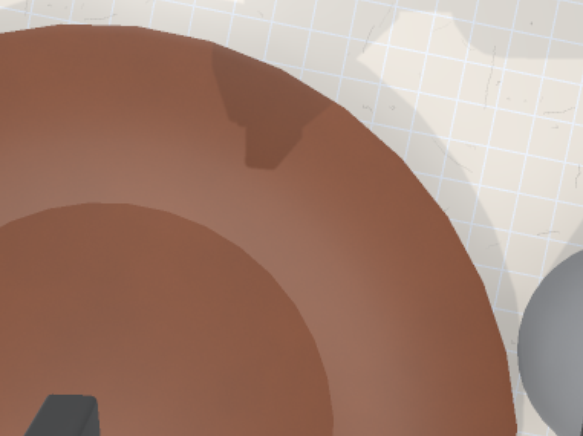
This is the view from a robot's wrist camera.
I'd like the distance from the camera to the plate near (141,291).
Depth: 20.3 centimeters.
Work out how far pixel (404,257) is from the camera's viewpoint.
It's 19.2 centimeters away.
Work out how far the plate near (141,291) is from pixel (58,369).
That's roughly 3.8 centimeters.
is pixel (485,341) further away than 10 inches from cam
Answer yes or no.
no
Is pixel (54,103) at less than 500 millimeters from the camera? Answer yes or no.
yes
